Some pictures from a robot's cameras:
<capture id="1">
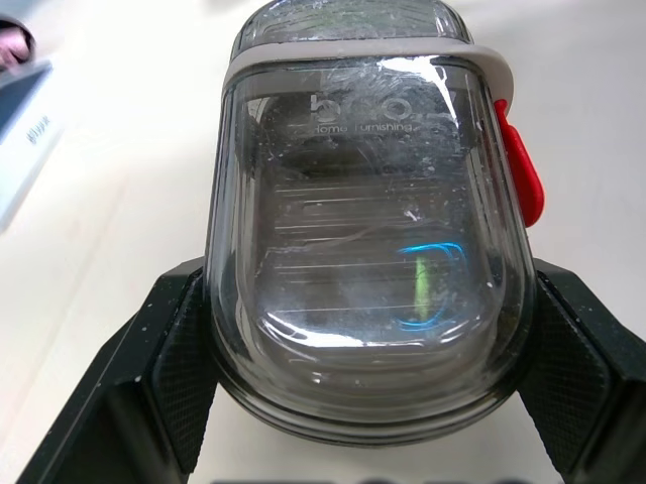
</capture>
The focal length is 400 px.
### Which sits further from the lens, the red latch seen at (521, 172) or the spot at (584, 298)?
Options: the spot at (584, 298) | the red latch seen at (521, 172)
the red latch seen at (521, 172)

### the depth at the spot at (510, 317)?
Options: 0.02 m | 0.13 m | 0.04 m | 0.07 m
0.07 m

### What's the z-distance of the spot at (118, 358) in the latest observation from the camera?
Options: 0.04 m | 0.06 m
0.06 m

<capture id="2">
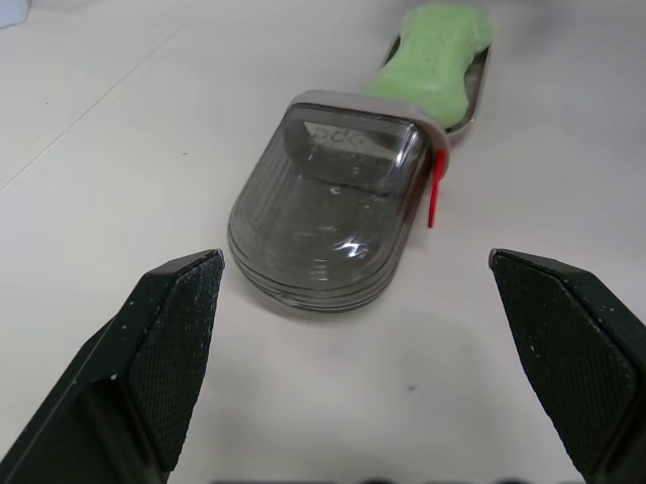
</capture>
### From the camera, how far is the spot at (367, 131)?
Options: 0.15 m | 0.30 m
0.15 m

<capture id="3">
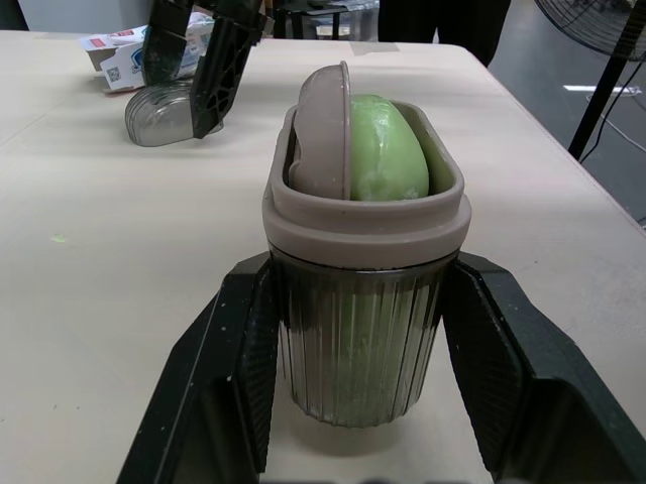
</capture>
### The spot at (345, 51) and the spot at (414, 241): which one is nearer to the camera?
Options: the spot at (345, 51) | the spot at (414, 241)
the spot at (414, 241)

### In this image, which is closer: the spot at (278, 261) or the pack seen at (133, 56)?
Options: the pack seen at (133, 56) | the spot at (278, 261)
the spot at (278, 261)

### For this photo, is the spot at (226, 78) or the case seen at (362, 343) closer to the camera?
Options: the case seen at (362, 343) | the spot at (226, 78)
the case seen at (362, 343)

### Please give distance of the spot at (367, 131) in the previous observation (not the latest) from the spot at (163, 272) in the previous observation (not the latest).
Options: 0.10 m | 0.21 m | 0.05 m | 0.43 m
0.10 m

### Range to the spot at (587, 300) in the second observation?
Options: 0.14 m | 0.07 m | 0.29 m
0.07 m

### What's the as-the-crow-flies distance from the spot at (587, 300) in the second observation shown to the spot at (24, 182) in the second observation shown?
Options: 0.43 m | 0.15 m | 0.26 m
0.26 m

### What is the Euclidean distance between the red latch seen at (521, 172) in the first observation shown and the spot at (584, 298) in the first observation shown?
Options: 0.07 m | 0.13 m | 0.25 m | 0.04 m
0.04 m

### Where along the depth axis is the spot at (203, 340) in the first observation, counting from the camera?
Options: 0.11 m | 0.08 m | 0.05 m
0.08 m

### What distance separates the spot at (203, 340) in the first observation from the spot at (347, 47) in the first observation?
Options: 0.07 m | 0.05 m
0.07 m

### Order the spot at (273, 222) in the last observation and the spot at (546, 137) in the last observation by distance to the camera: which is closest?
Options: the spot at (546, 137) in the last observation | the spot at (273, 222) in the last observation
the spot at (273, 222) in the last observation

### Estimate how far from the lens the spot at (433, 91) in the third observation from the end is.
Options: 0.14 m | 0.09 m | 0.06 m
0.09 m

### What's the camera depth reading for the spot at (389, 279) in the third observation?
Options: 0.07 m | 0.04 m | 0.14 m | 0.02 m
0.07 m

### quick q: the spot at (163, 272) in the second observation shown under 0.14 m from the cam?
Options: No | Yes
Yes

